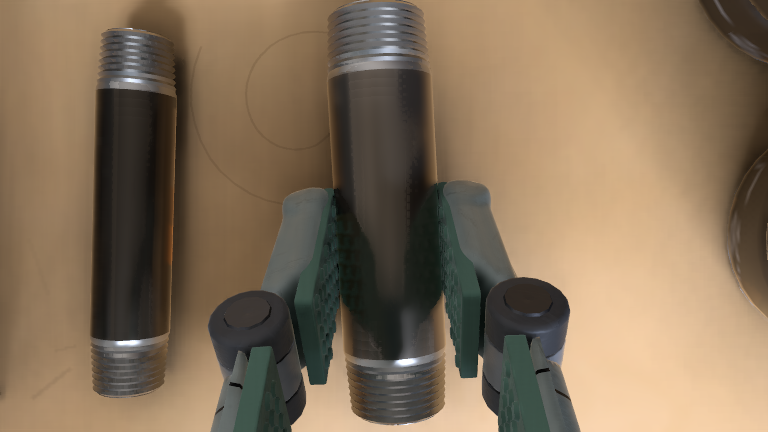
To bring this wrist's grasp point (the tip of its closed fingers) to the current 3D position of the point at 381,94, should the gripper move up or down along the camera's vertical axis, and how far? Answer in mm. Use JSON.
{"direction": "up", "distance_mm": 38}

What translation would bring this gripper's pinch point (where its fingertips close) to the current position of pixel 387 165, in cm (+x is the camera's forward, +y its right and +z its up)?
(-0.7, 0.0, 2.2)

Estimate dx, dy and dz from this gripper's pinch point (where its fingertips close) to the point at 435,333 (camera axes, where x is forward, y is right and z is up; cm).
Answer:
(0.0, 1.1, -1.9)

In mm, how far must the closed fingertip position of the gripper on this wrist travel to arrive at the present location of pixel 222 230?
62

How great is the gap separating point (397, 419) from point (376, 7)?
9.8cm

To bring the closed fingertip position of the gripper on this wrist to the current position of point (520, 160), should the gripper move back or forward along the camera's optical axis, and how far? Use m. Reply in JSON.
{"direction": "forward", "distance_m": 0.032}

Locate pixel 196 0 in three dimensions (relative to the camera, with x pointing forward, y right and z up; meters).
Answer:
(0.168, -0.057, 0.065)

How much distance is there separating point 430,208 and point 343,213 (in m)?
0.021

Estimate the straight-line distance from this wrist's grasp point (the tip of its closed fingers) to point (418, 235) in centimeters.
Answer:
1.0

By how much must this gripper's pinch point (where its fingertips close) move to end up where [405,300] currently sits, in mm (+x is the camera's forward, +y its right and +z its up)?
(-5, 4, -10)

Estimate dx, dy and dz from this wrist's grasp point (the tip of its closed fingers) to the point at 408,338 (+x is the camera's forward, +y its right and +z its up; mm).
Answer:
(-5, 5, -19)

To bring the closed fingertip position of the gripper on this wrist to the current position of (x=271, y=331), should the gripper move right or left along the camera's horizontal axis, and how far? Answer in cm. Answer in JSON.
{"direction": "left", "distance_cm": 2.1}

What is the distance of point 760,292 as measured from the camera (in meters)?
0.158

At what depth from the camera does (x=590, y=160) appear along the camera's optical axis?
168 mm

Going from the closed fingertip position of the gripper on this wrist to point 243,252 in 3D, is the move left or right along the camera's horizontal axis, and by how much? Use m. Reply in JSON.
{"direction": "left", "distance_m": 0.044}

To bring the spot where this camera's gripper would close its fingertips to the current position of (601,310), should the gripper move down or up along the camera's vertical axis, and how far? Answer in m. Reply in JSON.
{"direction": "down", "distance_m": 0.019}

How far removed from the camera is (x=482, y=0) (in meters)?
0.167

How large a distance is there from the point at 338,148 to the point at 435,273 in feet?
0.127

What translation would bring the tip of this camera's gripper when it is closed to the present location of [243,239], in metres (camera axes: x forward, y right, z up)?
(0.035, -0.044, 0.003)

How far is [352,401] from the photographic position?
143 mm
